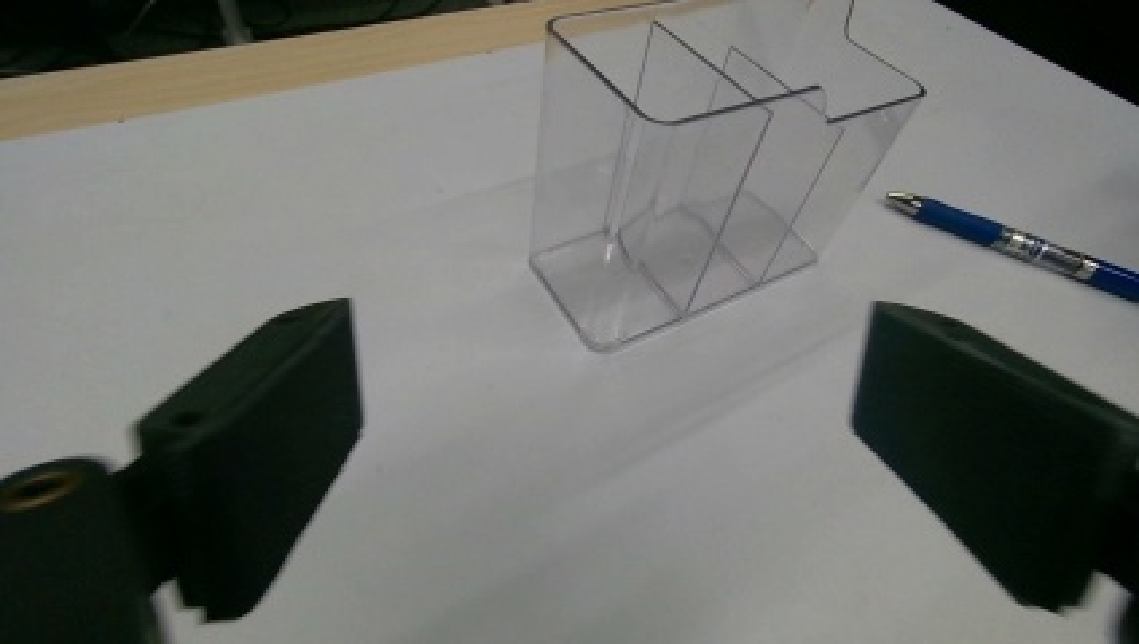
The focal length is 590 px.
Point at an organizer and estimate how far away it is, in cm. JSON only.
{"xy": [726, 114], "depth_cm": 15.5}
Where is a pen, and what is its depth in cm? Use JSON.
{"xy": [1097, 275], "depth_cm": 27.5}
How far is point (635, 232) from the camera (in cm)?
18.1
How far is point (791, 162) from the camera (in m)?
0.191
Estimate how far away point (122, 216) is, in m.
0.245
